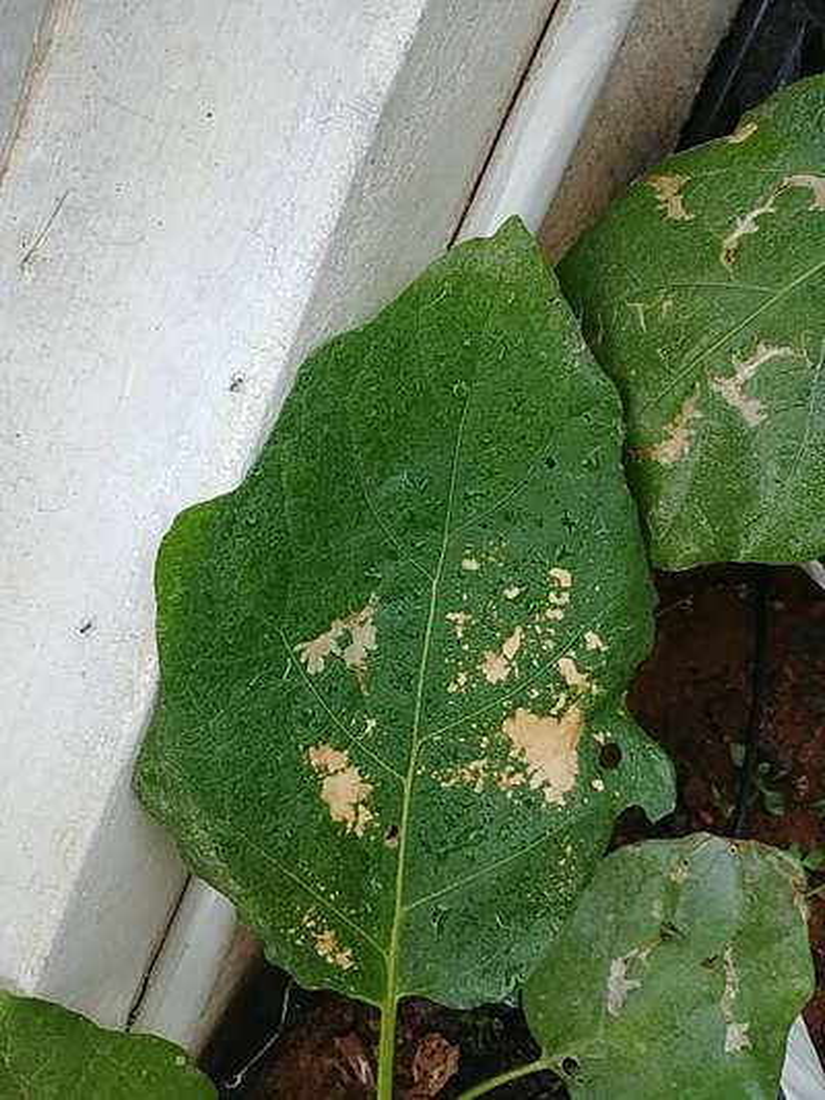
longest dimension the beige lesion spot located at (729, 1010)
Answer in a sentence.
From one end to the other, the beige lesion spot located at (729, 1010) is roughly 0.9in.
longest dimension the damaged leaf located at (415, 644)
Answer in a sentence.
From one end to the other, the damaged leaf located at (415, 644) is roughly 7.1in.
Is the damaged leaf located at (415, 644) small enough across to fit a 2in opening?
No.
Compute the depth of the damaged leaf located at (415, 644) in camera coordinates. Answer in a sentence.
From the viewpoint of this photo, the damaged leaf located at (415, 644) is 19.9in away.
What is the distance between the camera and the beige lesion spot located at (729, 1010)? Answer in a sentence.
The estimated depth of the beige lesion spot located at (729, 1010) from the camera is 21.2in.
